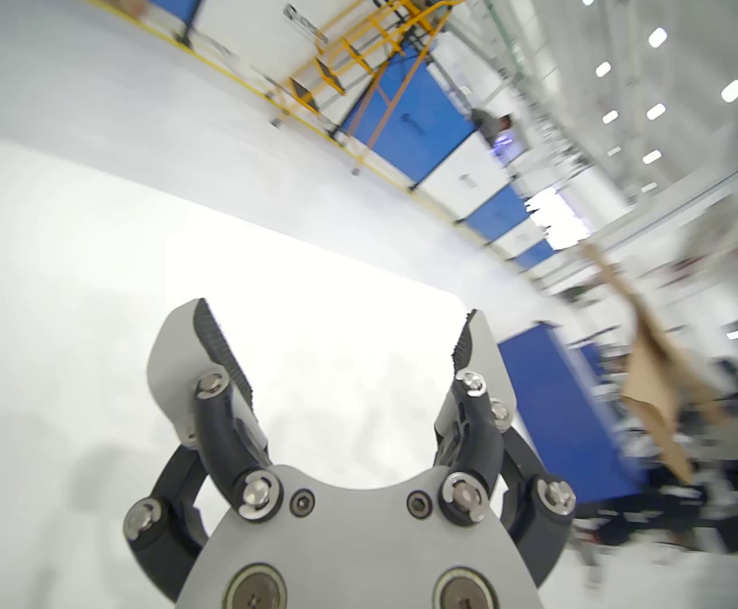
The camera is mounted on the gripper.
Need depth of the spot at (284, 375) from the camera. 0.32 m
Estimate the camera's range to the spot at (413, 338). 0.56 m
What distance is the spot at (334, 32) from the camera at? 2.02 m
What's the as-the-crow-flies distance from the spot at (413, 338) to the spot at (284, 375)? 0.31 m
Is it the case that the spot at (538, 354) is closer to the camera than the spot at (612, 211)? Yep
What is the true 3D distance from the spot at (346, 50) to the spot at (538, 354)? 2.60 m
